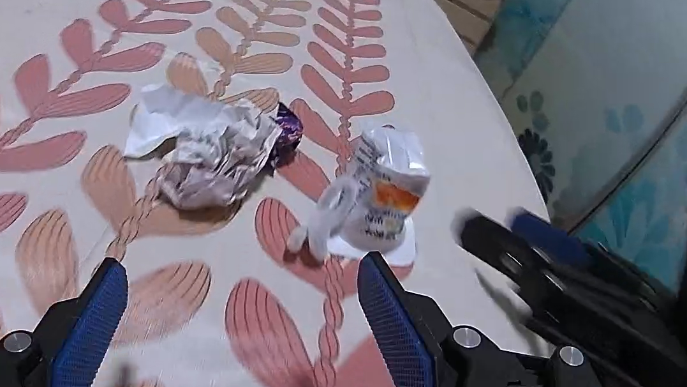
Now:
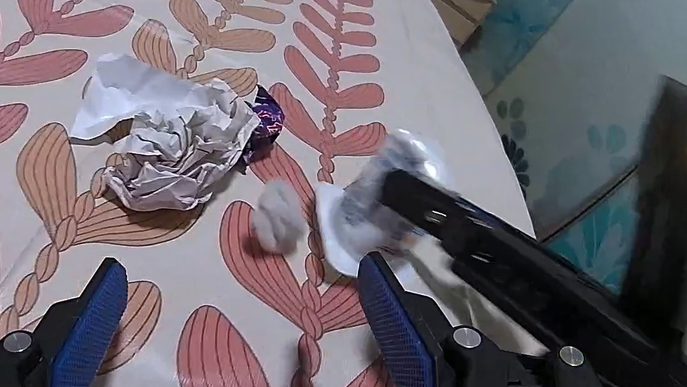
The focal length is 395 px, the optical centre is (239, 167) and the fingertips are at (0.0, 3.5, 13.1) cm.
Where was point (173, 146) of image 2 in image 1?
[212, 154]
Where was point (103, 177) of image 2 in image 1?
[156, 184]
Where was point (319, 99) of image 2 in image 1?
[334, 109]
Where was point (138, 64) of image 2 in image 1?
[175, 92]
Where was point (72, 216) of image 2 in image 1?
[133, 217]
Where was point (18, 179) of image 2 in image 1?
[84, 191]
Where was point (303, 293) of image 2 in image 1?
[327, 266]
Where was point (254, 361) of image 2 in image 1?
[288, 320]
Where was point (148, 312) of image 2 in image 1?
[199, 286]
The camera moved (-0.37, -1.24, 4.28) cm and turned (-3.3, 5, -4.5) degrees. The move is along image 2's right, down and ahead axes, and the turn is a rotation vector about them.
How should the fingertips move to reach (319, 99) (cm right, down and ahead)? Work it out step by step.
In image 1: (334, 109)
Lens distortion: too large to triangulate
Depth by eye ~ 31.9 cm
Right of the camera ~ 6.6 cm
Down from the camera ~ -5.6 cm
Offset = (right, down, depth) - fingertips = (6.6, -5.6, 31.9) - (0.0, 3.5, 13.1) = (6.6, -9.1, 18.8) cm
Between the fingers? no
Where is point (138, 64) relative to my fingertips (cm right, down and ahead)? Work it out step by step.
In image 1: (175, 92)
Lens distortion: small
Without the rotation = (175, 92) rotated by (3.3, -5, 4.5) degrees = (145, 60)
Shift in x = 145 - 138 = 7 px, too small to triangulate
Depth by eye ~ 23.2 cm
Right of the camera ~ -6.2 cm
Down from the camera ~ -6.3 cm
Offset = (right, down, depth) - fingertips = (-6.2, -6.3, 23.2) - (0.0, 3.5, 13.1) = (-6.2, -9.8, 10.1) cm
Between the fingers? no
